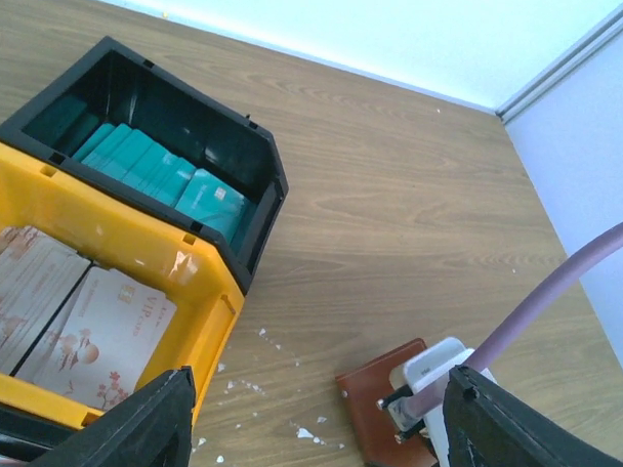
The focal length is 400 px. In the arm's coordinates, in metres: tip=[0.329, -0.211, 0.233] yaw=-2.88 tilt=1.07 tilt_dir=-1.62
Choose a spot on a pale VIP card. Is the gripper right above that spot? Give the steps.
Pale VIP card: at (98, 359)
Going straight down, the gripper lands at: (156, 455)
Offset right in the image ≈ -0.049 m
Offset up in the image ≈ 0.052 m
Image right, in the arm's axes = (cos(yaw), sin(yaw)) = (cos(-2.88), sin(-2.88)) = (-0.966, -0.259)
Image up, in the arm's axes = (-sin(yaw), cos(yaw)) = (0.259, -0.966)
Move = offset right × image right + offset up × image up = -0.049 × (-0.966, -0.259) + 0.052 × (0.259, -0.966) = (0.061, -0.038) m
New position = tip + move = (0.329, -0.211) + (0.061, -0.038) = (0.390, -0.249) m
Length of the move = √(0.061² + (-0.038)²) = 0.072 m
Lined up (within 0.02 m)? 0.072 ≥ 0.02, so no
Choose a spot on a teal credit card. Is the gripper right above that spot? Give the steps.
Teal credit card: at (208, 201)
Going straight down, the gripper lands at: (156, 455)
Offset right in the image ≈ 0.003 m
Offset up in the image ≈ 0.197 m
Image right, in the arm's axes = (cos(yaw), sin(yaw)) = (cos(-2.88), sin(-2.88)) = (-0.966, -0.259)
Image up, in the arm's axes = (-sin(yaw), cos(yaw)) = (0.259, -0.966)
Move = offset right × image right + offset up × image up = 0.003 × (-0.966, -0.259) + 0.197 × (0.259, -0.966) = (0.048, -0.191) m
New position = tip + move = (0.329, -0.211) + (0.048, -0.191) = (0.377, -0.402) m
Length of the move = √(0.048² + (-0.191)²) = 0.197 m
Lined up (within 0.02 m)? 0.197 ≥ 0.02, so no
